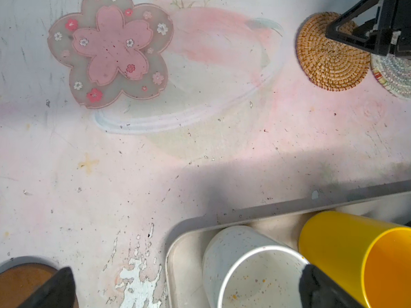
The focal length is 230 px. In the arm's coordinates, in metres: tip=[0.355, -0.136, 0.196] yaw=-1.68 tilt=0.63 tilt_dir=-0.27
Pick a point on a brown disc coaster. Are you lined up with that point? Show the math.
Brown disc coaster: at (9, 292)
Spot straight below the gripper: (170, 206)
Gap right in the picture: about -0.172 m
Gap up in the picture: about -0.081 m
Picture right, in the arm's axes = (cos(yaw), sin(yaw)) = (cos(-1.68), sin(-1.68)) = (-0.109, -0.994)
Picture up, in the arm's axes = (-sin(yaw), cos(yaw)) = (0.994, -0.109)
Move = gap right * picture right + gap up * picture up = -0.172 * (-0.109, -0.994) + (-0.081) * (0.994, -0.109) = (-0.062, 0.180) m
Goal = tip + move = (0.355, -0.136) + (-0.062, 0.180) = (0.293, 0.044) m
Distance to move = sqrt((-0.062)^2 + 0.180^2) = 0.190 m
Lined up (within 0.02 m)? 0.190 >= 0.02, so no
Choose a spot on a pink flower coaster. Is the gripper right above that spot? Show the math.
Pink flower coaster: at (111, 46)
Spot straight below the gripper: (170, 206)
Gap right in the picture: about -0.077 m
Gap up in the picture: about 0.187 m
Picture right, in the arm's axes = (cos(yaw), sin(yaw)) = (cos(-1.68), sin(-1.68)) = (-0.109, -0.994)
Picture up, in the arm's axes = (-sin(yaw), cos(yaw)) = (0.994, -0.109)
Move = gap right * picture right + gap up * picture up = -0.077 * (-0.109, -0.994) + 0.187 * (0.994, -0.109) = (0.194, 0.056) m
Goal = tip + move = (0.355, -0.136) + (0.194, 0.056) = (0.549, -0.080) m
Distance to move = sqrt(0.194^2 + 0.056^2) = 0.202 m
Lined up (within 0.02 m)? 0.202 >= 0.02, so no
